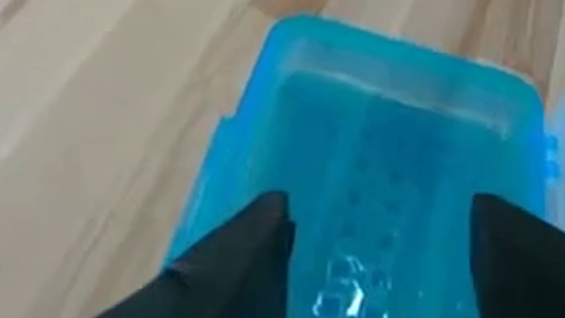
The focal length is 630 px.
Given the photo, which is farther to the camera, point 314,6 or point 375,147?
point 314,6

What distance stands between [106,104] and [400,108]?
143mm

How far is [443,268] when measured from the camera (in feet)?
0.904

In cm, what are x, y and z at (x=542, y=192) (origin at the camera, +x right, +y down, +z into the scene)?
(11.3, 1.4, 26.7)

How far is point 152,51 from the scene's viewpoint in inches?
12.67

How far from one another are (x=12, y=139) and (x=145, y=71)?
0.068 meters

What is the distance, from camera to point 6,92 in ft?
0.985

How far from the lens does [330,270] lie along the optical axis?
0.882 ft

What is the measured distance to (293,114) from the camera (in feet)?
1.009

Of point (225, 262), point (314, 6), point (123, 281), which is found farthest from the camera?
point (314, 6)

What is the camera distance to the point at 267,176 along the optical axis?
28.7cm

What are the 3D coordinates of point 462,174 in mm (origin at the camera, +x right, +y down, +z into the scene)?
(87, 7, 299)

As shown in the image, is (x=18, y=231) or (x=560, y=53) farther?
(x=560, y=53)

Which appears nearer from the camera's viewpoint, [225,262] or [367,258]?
[225,262]

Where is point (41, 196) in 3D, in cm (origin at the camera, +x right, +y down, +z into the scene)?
(-10.1, 1.5, 27.7)

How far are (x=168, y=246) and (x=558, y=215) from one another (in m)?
0.162

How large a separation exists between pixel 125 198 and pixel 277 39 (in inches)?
3.94

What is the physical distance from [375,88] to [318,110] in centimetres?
3.2

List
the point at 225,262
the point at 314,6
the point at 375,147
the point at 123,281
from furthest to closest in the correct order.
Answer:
1. the point at 314,6
2. the point at 375,147
3. the point at 123,281
4. the point at 225,262

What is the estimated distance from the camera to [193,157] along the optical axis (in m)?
0.294

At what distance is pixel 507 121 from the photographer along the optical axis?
0.308m

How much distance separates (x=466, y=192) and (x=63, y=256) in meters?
0.180

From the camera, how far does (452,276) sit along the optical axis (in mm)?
274
